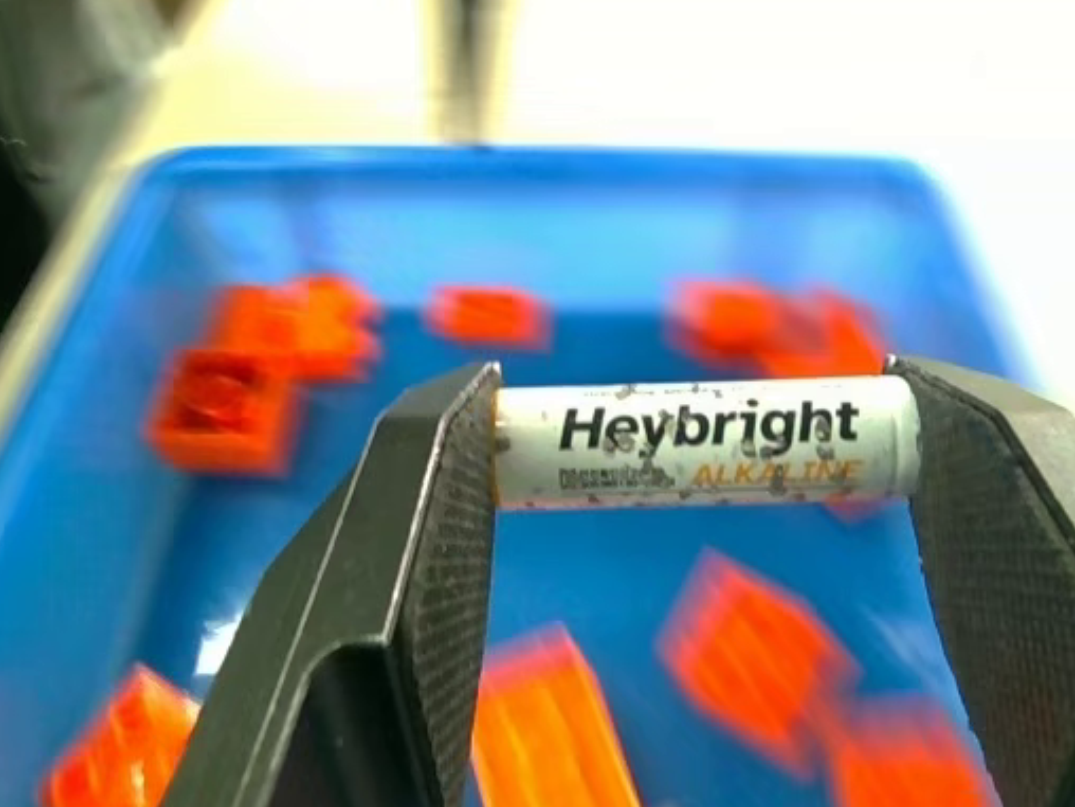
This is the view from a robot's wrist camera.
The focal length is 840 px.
Q1. Turn this picture upside down. Is the orange block at (549, 761) then on the right or left of the orange two-by-three brick at (745, 649)?
A1. right

Q2. If a card slides sideways across the lens and the orange block at (549, 761) is still visible after the orange two-by-three brick at (745, 649) is hidden, which side did the card come from, right or left?
A2. right

Q3. To tow the battery at (752, 441) further from the centre of the photo, which side of it should the rope be tied to, left or right?
A3. right

Q4. Is the sign of range_to(the orange block at (549, 761)) minus range_to(the battery at (752, 441)) negative or positive?
A4. positive

Q5. In a depth map coloured red for near and blue for far, would the orange block at (549, 761) be redder than the battery at (752, 441)?
A5. no

